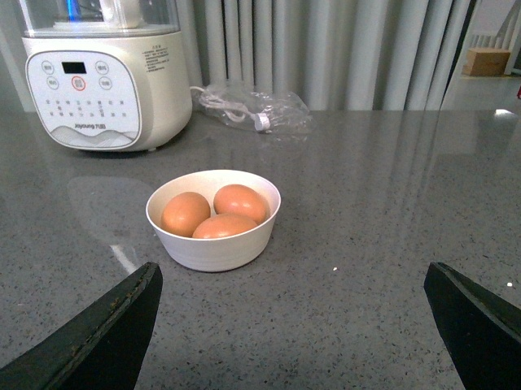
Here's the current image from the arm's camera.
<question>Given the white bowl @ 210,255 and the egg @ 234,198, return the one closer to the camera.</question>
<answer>the white bowl</answer>
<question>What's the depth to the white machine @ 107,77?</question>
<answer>about 15.8 inches</answer>
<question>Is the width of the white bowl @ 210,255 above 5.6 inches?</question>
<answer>nope</answer>
